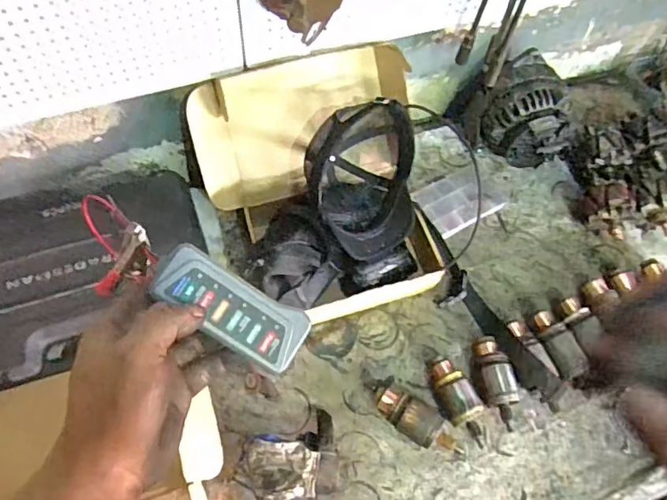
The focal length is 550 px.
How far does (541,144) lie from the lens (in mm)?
949

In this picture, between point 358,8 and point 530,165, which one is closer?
point 358,8

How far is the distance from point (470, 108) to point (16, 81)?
0.724m

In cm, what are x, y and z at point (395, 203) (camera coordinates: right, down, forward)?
(10.1, -7.5, 89.3)

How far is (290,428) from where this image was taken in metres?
0.797

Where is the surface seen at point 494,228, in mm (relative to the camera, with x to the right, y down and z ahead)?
(285, -38, 976)

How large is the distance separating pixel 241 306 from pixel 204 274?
0.034 metres

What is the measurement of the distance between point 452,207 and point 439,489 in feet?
1.503

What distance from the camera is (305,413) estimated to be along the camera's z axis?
0.805m

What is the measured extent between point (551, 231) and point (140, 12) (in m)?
0.739

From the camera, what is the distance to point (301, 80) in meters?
0.835

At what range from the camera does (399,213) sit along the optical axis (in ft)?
2.926

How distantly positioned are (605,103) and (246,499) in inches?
39.83

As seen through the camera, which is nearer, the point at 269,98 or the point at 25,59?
the point at 25,59

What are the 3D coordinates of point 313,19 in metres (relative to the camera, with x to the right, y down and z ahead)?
(-0.026, -0.308, 0.737)

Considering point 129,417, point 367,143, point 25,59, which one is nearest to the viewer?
point 129,417

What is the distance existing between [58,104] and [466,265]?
0.661m

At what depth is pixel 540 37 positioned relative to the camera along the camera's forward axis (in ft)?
3.317

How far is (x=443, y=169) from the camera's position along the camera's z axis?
1022 millimetres

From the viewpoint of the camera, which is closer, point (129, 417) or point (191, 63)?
point (129, 417)

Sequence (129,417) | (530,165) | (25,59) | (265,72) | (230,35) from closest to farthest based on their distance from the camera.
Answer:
1. (129,417)
2. (25,59)
3. (230,35)
4. (265,72)
5. (530,165)

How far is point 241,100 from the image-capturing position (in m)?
0.822

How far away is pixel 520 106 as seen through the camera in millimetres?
932
